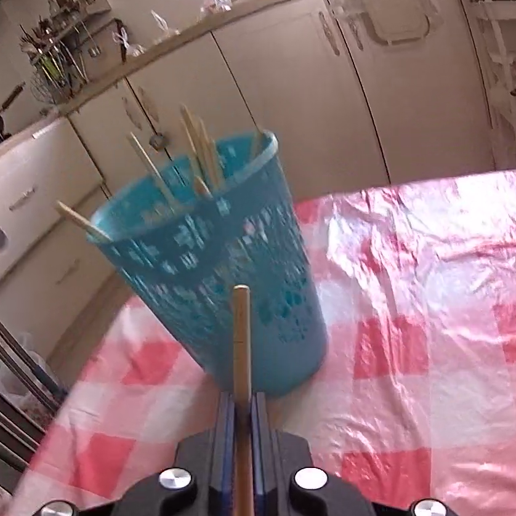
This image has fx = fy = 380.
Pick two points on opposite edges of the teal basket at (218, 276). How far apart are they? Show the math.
True span ≈ 10.3 cm
Edge pixels: (139, 296), (305, 253)
Span in pixels = √((305 − 139)² + (296 − 253)²) = 171 px
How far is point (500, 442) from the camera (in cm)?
16.9
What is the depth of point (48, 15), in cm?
131.9
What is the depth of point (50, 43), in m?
1.383
